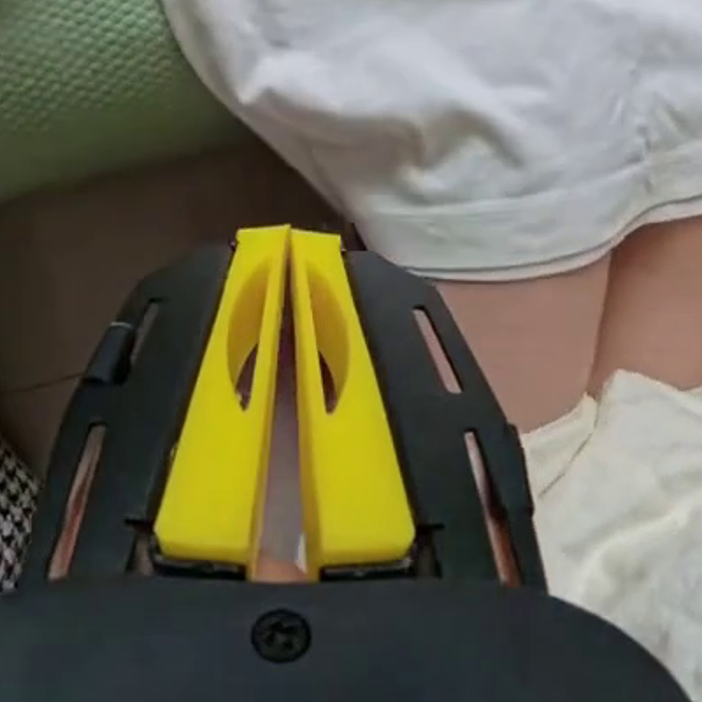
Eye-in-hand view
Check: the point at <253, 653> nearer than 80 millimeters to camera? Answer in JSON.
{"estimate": true}
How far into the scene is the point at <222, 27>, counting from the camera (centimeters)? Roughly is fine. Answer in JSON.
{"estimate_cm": 22}
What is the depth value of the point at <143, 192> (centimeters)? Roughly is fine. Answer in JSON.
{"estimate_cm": 60}
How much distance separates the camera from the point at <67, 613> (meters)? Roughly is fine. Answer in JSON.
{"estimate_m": 0.05}
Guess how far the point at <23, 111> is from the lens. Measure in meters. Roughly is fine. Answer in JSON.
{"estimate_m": 0.21}
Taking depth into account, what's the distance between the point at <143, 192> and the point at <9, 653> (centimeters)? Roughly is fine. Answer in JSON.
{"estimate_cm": 65}
